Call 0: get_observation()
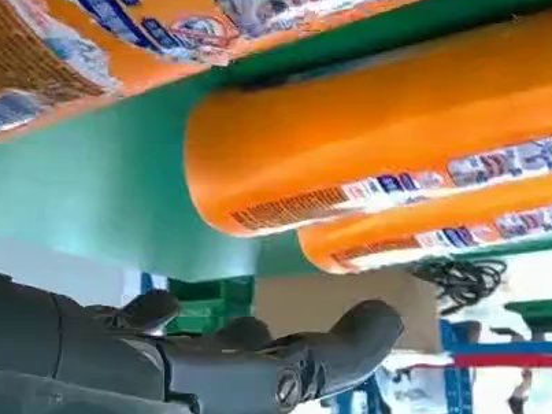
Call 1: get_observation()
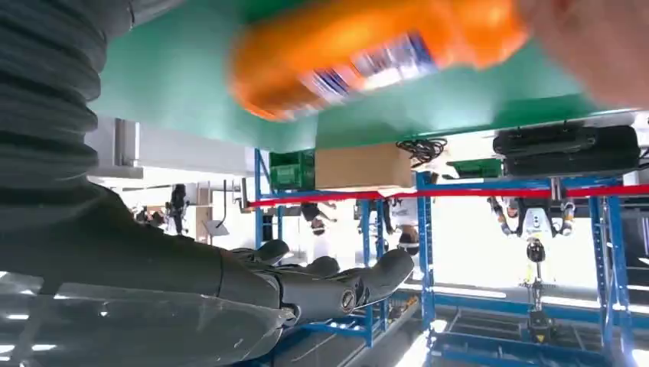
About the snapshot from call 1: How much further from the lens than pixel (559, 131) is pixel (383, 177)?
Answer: Around 16.2 cm
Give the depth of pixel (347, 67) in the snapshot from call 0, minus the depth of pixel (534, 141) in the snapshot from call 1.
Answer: -41.5 cm
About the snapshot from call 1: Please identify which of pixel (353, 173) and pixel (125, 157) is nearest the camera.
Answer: Pixel (353, 173)
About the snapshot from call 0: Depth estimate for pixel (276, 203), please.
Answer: Around 28.8 cm
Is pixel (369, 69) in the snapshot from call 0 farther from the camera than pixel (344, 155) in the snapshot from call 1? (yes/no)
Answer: No
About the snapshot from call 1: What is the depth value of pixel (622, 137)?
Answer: Around 70.7 cm
